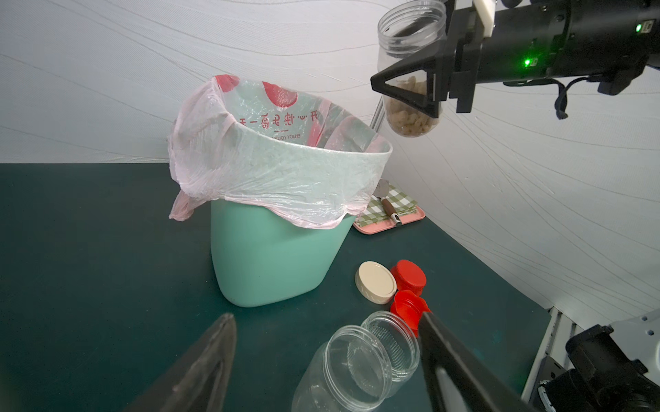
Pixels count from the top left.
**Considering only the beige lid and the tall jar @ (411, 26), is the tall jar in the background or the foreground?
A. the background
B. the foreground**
B

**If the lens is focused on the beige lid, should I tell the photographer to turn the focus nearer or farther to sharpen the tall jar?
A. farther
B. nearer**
B

